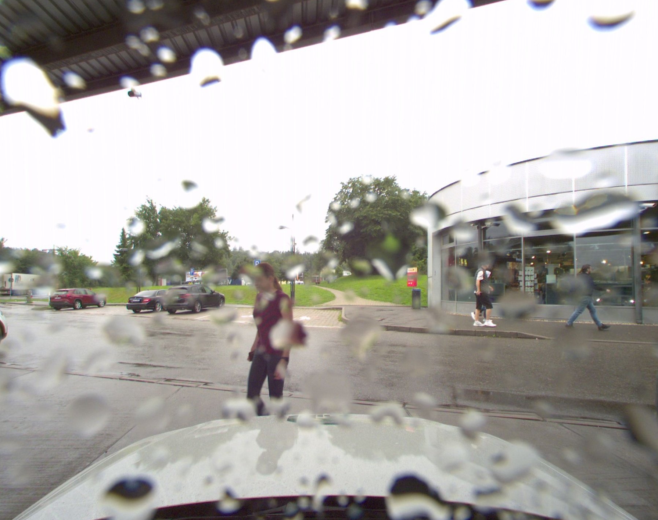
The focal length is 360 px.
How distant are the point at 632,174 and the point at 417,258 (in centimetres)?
2950

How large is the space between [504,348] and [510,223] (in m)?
8.25

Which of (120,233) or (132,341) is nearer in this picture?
(132,341)

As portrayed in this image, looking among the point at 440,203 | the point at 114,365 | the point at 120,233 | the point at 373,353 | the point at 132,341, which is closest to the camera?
the point at 114,365

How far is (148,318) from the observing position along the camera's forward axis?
687 inches

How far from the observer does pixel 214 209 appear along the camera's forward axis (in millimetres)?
54052

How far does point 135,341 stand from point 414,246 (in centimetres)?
3496

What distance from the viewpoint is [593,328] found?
34.4 ft

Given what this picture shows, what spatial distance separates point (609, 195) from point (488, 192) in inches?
138

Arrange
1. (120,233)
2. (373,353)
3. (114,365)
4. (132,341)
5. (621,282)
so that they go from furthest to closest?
(120,233) → (621,282) → (132,341) → (373,353) → (114,365)

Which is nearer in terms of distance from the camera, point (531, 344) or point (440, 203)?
point (531, 344)

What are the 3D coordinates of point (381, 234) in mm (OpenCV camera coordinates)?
(5986, -2854, 41867)

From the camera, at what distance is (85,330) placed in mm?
11593

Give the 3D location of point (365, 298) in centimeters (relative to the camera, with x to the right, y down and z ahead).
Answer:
(247, 264, 2478)

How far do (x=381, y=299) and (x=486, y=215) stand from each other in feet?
34.1

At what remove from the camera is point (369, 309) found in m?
17.0

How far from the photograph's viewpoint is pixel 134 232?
4919 cm

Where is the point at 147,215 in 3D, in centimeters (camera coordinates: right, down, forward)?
(-2728, -660, 5265)

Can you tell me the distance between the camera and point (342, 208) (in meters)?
41.7

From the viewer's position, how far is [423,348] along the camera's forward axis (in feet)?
26.1

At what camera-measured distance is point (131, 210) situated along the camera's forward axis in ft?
182

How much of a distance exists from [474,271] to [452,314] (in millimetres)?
4405
